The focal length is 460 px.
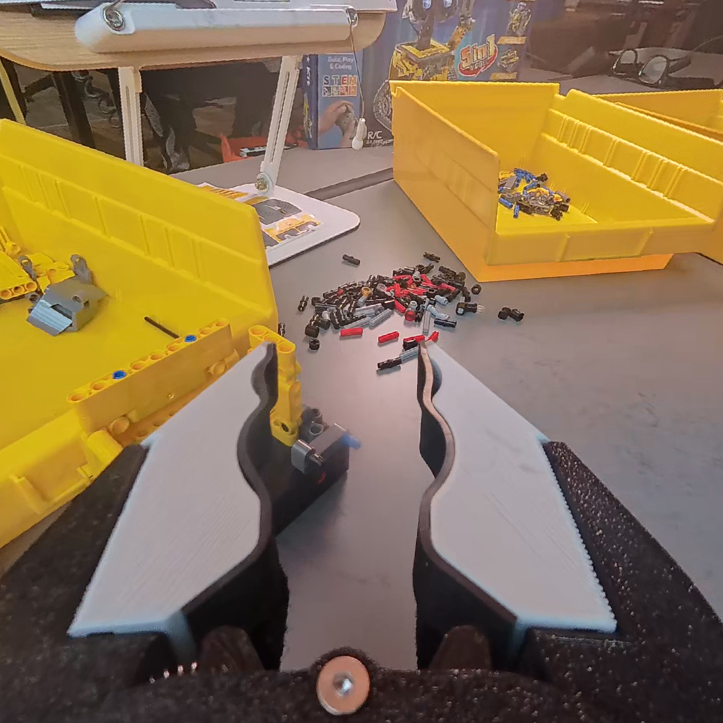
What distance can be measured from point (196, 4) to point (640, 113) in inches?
15.91

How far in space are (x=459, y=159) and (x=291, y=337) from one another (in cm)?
20.8

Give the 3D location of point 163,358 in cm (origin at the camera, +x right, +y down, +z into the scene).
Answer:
(-7.9, -0.1, 18.4)

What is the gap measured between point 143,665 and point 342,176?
0.61m

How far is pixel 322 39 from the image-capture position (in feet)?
1.24

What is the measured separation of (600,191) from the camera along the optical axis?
20.09 inches

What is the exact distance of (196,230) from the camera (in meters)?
0.26

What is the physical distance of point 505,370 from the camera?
30.8cm

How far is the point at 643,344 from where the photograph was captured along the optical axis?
33.9 cm

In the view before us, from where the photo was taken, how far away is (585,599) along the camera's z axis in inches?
2.50

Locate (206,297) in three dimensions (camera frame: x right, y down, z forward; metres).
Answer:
(-0.093, -0.037, 0.277)

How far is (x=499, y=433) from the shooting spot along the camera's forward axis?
97 mm

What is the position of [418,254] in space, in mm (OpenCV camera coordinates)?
(53, -97, 436)

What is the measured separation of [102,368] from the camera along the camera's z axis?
28.1cm

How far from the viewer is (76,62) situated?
273 millimetres
